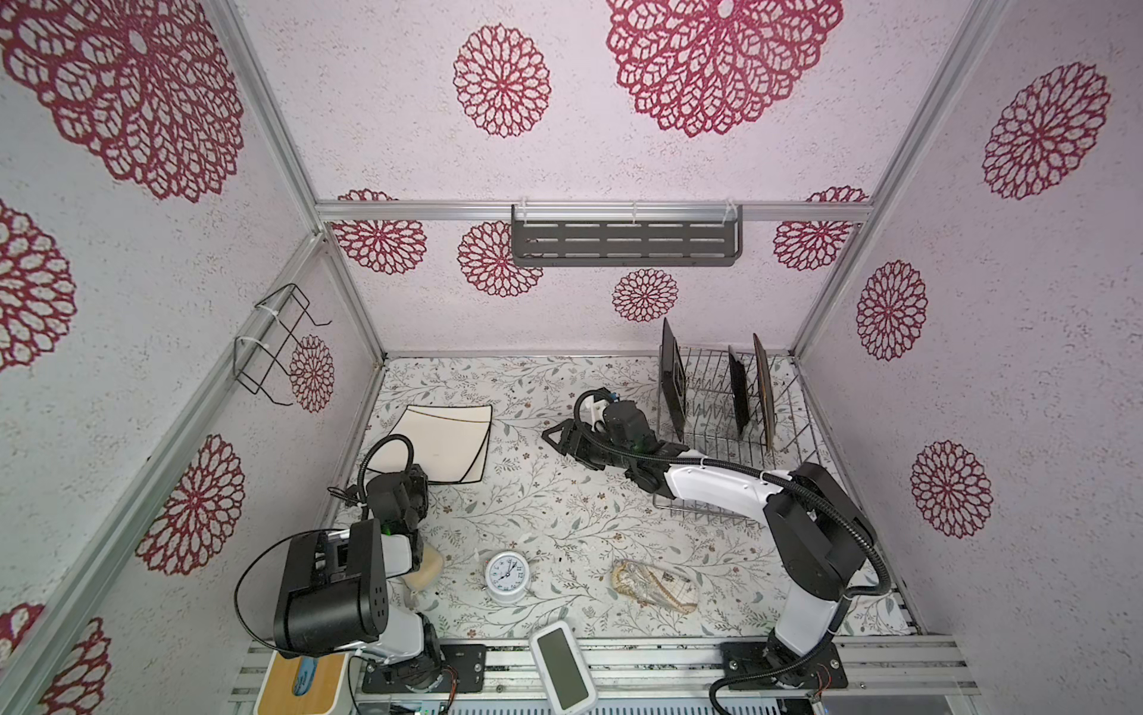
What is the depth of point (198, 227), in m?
0.664
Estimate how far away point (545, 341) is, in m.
1.262
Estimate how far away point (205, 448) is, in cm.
68.4
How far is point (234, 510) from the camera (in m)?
0.746
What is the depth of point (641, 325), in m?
1.227
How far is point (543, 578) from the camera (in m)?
0.859
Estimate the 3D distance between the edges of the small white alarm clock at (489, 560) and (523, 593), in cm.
8.9
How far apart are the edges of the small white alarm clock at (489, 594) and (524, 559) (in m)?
0.086
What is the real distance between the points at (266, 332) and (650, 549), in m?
0.817
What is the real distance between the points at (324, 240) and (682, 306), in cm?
86.3
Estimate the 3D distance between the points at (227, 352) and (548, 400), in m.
0.658
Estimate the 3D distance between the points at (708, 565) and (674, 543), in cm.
7.7
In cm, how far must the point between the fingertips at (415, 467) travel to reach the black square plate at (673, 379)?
57.3
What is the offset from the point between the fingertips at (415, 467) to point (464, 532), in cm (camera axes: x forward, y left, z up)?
-2.3, -11.0, -13.0
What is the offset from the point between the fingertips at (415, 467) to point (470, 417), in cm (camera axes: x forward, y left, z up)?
13.8, -8.6, 9.8
